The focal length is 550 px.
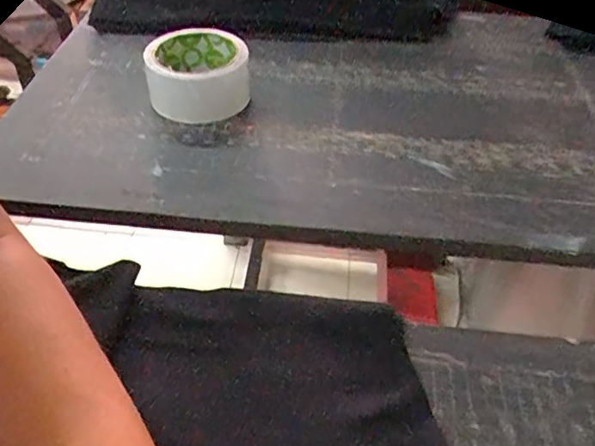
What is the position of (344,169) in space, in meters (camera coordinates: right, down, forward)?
(0.040, -0.046, 0.476)

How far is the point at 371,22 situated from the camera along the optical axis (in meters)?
0.65

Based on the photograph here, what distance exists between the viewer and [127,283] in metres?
0.36

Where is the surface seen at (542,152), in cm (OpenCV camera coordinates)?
(21.2, -6.1, 47.9)

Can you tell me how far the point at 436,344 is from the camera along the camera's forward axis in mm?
351

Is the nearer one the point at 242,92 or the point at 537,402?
the point at 537,402

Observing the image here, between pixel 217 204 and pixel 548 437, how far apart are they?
0.27m

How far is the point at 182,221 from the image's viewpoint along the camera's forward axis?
1.414ft

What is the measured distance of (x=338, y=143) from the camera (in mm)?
499

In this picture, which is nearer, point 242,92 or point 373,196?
point 373,196

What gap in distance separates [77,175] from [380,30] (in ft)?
1.27

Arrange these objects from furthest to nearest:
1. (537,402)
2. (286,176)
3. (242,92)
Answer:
(242,92), (286,176), (537,402)

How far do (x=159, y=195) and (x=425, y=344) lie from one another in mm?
233

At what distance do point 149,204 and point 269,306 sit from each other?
14.0 cm

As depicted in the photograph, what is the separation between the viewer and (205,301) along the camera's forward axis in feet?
1.21

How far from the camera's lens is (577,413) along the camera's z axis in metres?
0.32

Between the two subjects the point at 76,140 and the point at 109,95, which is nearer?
the point at 76,140

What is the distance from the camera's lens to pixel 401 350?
1.116 feet

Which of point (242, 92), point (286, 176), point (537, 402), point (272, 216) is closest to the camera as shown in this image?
point (537, 402)

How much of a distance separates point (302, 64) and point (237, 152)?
0.17 m

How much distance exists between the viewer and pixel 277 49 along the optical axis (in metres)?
0.62

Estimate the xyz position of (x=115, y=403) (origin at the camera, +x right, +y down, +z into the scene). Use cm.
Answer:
(-8.5, 8.4, 25.7)

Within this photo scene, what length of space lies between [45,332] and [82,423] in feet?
0.17
